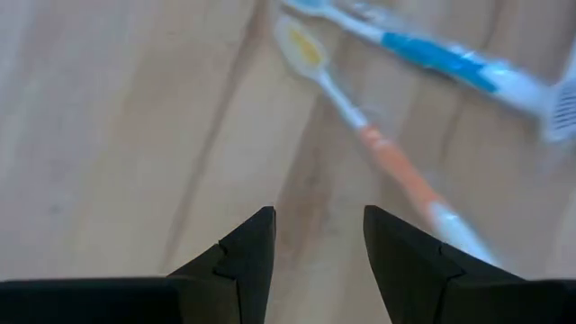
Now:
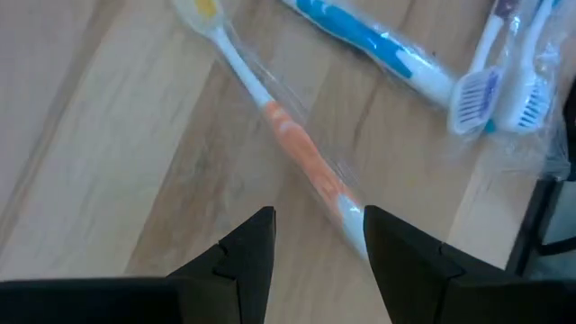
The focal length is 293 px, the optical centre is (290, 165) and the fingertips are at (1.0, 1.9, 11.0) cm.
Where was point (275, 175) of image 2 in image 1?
[372, 186]
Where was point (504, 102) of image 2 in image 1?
out of view
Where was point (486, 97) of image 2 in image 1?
out of view
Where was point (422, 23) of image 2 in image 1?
[506, 41]
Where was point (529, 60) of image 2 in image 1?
out of view
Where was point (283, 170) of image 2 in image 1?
[379, 181]
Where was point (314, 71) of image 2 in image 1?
[401, 95]
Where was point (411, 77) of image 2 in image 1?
[496, 92]
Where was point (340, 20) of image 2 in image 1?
[422, 49]
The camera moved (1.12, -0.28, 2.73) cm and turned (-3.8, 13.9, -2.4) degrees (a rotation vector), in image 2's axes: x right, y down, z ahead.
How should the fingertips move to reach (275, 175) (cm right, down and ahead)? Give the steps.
Same point in image 1: (372, 186)
Lens distortion: small
With the camera's turn undone = (372, 186) rotated by (3.8, -13.9, 2.4) degrees = (298, 168)
Disparity in x = 298 - 275 = 23 px
Pixels from centre = 298 - 290 = 8 px
Depth = (focal length * move right - pixels from centre * move ahead) / disparity = (293 * 1.12 - 8 * 2.73) / 23 = (328.16 - 21.84) / 23 = 306.32 / 23 = 13.3 cm
Right of the camera = (x - centre x) * depth / focal length = (275 - 290) * 13.3 / 293 = -0.7 cm
Down from the camera = (y - centre y) * depth / focal length = (175 - 165) * 13.3 / 293 = 0.5 cm
From the fingertips = (right, down, depth) - fingertips = (-0.7, 0.5, 13.3) - (1.0, 1.9, 11.0) = (-1.7, -1.4, 2.3) cm
Between the fingers? no
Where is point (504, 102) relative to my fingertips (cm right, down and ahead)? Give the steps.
Same point in image 1: out of view, so can't triangulate
Estimated depth ≈ 13.9 cm
Right of the camera = (x - centre x) * depth / focal length = (504 - 290) * 13.9 / 293 = 10.2 cm
Down from the camera = (y - centre y) * depth / focal length = (102 - 165) * 13.9 / 293 = -3.0 cm
From the fingertips = (right, down, depth) - fingertips = (10.2, -3.0, 13.9) - (1.0, 1.9, 11.0) = (9.2, -4.9, 2.9) cm
Between the fingers? no
